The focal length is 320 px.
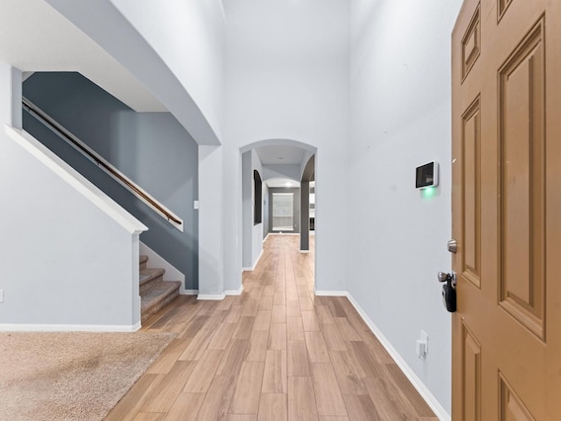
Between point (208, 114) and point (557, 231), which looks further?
point (208, 114)

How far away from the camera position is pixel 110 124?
14.7 feet

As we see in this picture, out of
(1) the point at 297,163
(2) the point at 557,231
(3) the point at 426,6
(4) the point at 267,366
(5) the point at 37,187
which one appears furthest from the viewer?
(1) the point at 297,163

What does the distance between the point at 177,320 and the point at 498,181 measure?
332cm

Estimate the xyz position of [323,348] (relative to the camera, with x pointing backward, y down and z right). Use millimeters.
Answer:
(-2678, 1170, 365)

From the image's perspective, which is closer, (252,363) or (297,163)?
(252,363)

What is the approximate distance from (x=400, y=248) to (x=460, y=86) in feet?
4.97

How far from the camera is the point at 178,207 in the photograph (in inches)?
178

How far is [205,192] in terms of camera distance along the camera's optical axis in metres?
4.21

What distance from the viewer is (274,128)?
4359mm

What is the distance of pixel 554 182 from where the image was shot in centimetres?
52

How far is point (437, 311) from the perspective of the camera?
181cm

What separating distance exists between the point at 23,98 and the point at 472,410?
19.0ft

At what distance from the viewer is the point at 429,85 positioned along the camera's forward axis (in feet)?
6.44

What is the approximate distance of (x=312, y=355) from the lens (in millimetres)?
2549

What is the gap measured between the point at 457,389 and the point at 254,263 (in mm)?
5818

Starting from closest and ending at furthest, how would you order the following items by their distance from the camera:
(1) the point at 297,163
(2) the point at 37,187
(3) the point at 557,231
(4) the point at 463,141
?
(3) the point at 557,231 < (4) the point at 463,141 < (2) the point at 37,187 < (1) the point at 297,163

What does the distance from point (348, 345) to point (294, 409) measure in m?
1.02

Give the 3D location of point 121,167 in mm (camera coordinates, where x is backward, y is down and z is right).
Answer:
(-4500, -614, -2264)

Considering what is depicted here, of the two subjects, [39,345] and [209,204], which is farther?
[209,204]

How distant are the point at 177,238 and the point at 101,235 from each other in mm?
1461

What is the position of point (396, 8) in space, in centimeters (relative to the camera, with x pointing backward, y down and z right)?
(-256, -164, 94)

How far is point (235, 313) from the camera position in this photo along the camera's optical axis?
360 centimetres
